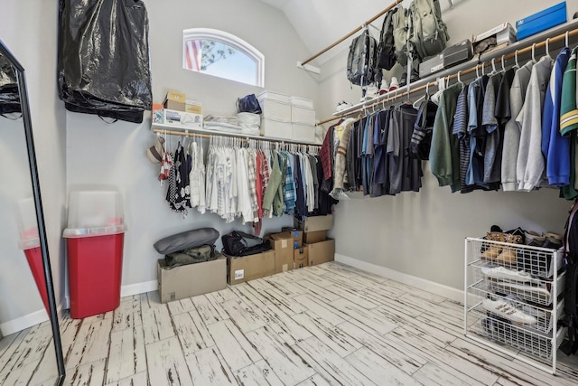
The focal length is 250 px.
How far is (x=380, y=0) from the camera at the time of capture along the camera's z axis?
105 inches

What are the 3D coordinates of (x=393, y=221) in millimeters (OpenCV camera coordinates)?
(1156, 320, 2799)

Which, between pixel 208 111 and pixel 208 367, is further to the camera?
pixel 208 111

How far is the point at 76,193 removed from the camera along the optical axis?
6.61 ft

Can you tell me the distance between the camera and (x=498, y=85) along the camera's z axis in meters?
1.59

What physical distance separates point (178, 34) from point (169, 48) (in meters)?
0.20

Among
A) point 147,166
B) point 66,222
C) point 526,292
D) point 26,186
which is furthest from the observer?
point 147,166

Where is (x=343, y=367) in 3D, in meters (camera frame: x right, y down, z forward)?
(0.31, 1.00, 1.44)

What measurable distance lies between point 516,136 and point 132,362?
2.63 m

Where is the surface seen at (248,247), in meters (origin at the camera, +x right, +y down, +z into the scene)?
(-0.46, 0.62, 2.90)

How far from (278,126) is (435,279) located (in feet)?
7.52

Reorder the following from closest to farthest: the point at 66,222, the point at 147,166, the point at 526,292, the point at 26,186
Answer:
1. the point at 26,186
2. the point at 526,292
3. the point at 66,222
4. the point at 147,166

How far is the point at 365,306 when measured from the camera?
2178 mm

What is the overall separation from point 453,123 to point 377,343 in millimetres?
1566

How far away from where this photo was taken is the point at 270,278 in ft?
9.27

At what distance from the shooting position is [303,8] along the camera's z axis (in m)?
3.30

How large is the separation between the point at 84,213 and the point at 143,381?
4.48 ft

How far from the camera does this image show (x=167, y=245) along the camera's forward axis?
7.84 ft

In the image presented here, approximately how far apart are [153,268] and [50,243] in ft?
3.11

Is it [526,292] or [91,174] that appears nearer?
[526,292]

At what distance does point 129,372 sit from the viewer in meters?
1.39

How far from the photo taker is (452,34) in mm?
2283

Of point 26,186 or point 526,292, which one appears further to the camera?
point 526,292
